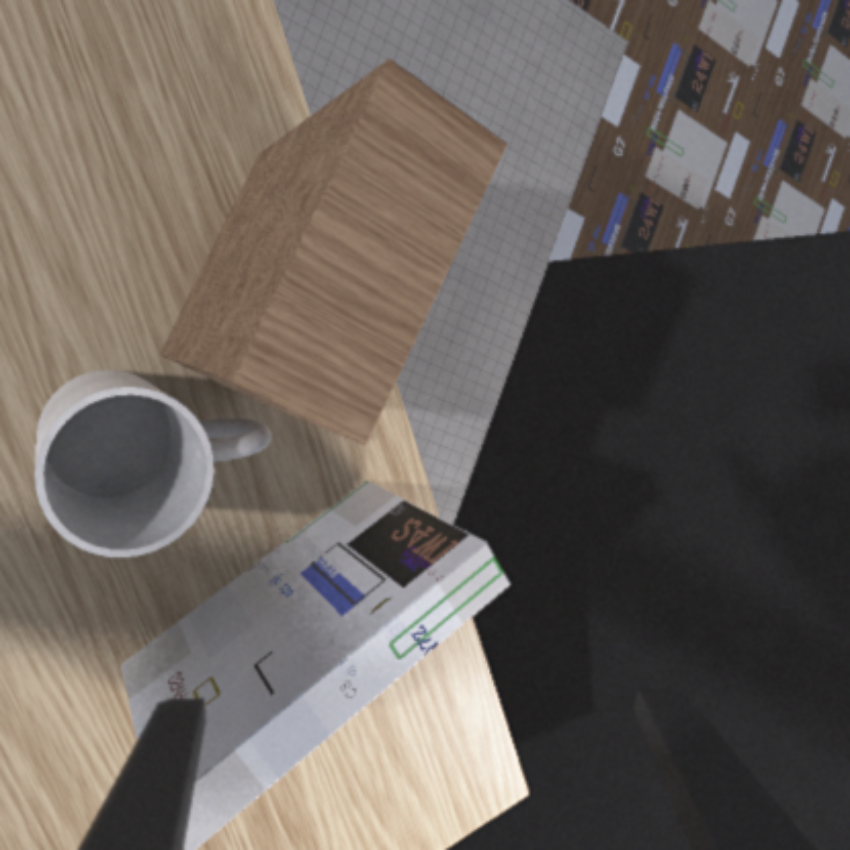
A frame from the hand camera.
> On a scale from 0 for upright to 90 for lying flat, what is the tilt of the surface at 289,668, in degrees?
0°.
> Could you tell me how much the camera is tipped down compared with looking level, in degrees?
62°.
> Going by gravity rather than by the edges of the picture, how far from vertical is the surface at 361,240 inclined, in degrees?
90°.
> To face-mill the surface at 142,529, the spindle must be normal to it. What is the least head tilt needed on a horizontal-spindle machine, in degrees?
0°.
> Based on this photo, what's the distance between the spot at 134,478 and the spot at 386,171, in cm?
23 cm.
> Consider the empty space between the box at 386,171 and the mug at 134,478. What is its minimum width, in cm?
1 cm.
